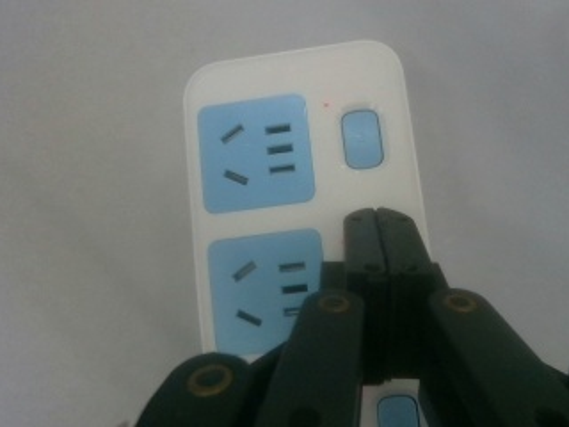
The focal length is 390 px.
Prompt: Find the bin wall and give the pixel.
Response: No bin wall in view, so I can't say.

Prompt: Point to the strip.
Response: column 303, row 178

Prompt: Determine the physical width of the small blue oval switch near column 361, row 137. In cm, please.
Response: Roughly 1.1 centimetres

